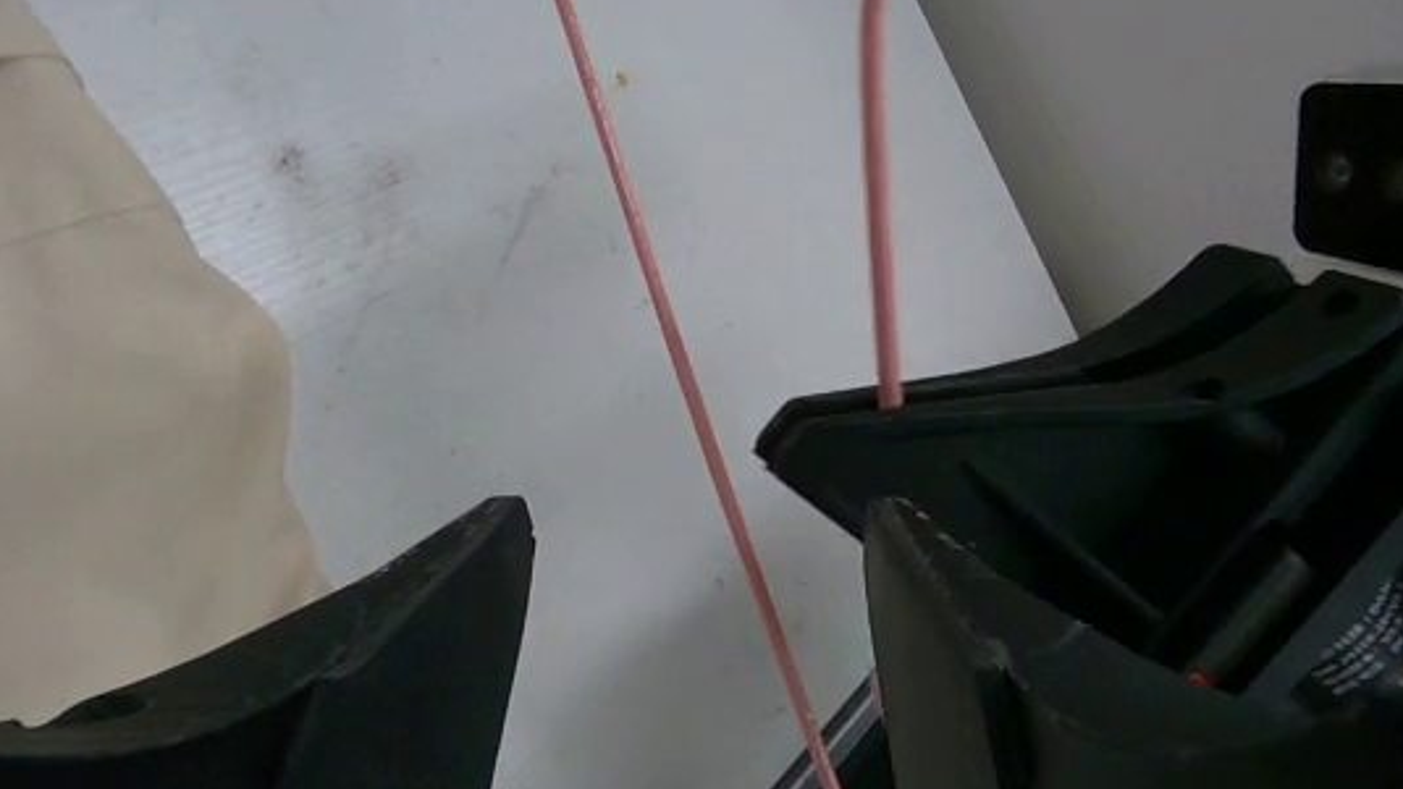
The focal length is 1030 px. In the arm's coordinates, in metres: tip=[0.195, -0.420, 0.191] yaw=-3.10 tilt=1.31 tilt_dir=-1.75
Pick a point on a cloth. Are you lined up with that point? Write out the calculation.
Cloth: pixel (106, 525)
Spot straight below the gripper: (305, 642)
Offset right in the picture ≈ -0.057 m
Offset up in the picture ≈ 0.019 m
Picture right, in the arm's axes = (cos(yaw), sin(yaw)) = (cos(-3.10), sin(-3.10)) = (-0.999, -0.042)
Picture up, in the arm's axes = (-sin(yaw), cos(yaw)) = (0.042, -0.999)
Move = offset right × picture right + offset up × picture up = -0.057 × (-0.999, -0.042) + 0.019 × (0.042, -0.999) = (0.058, -0.017) m
New position = tip + move = (0.195, -0.420) + (0.058, -0.017) = (0.253, -0.437) m
Length of the move = √(0.058² + (-0.017)²) = 0.060 m
Lined up (within 0.02 m)? 0.060 ≥ 0.02, so no
